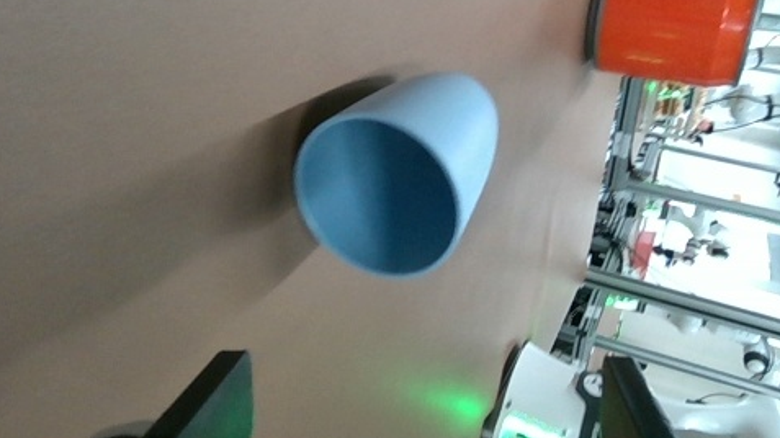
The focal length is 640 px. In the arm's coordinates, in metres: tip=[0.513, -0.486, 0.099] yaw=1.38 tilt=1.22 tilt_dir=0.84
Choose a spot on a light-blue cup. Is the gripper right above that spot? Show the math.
Light-blue cup: pixel (391, 174)
Going straight down, the gripper lands at: (121, 285)
Gap right in the picture: about 0.138 m
Gap up in the picture: about -0.043 m (as if seen from straight overhead; perspective puts the point's pixel above the landing spot)
Picture right, in the arm's axes = (cos(yaw), sin(yaw)) = (cos(1.38), sin(1.38)) = (0.190, 0.982)
Picture up, in the arm's axes = (-sin(yaw), cos(yaw)) = (-0.982, 0.190)
Move = gap right * picture right + gap up * picture up = 0.138 * (0.190, 0.982) + (-0.043) * (-0.982, 0.190) = (0.068, 0.127) m
Goal = tip + move = (0.513, -0.486) + (0.068, 0.127) = (0.581, -0.359) m
Length of the move = sqrt(0.068^2 + 0.127^2) = 0.144 m
Lined up (within 0.02 m)? 0.144 >= 0.02, so no
